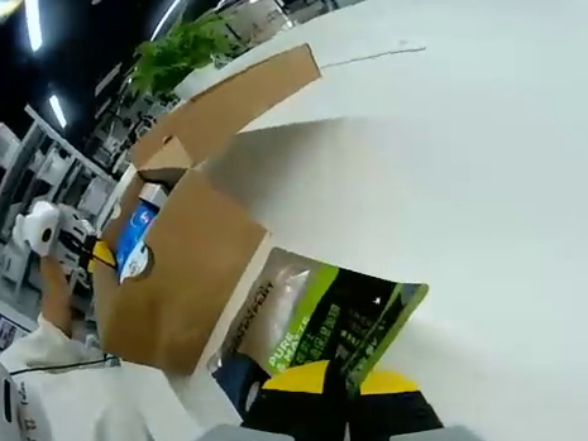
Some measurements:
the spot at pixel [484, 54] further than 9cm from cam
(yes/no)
Yes.

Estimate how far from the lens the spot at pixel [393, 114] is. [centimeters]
22.4cm.

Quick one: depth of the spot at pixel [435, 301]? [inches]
4.8in.

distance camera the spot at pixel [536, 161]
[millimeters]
118mm.

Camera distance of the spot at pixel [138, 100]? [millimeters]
4572mm.

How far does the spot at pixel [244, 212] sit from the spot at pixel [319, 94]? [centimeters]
22.6cm.

